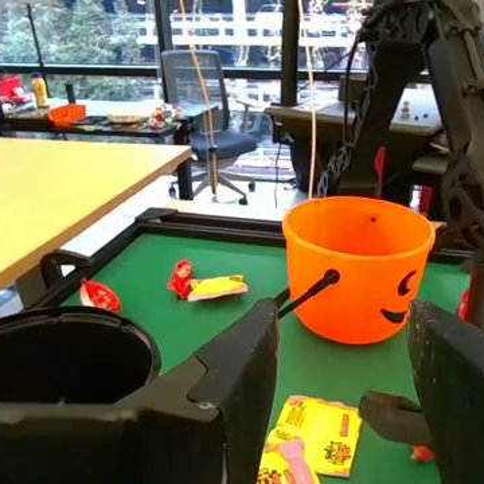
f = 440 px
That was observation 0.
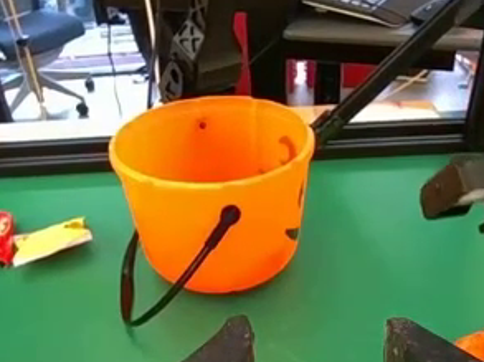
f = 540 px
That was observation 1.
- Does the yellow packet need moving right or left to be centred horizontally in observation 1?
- right
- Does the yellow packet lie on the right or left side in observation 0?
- right
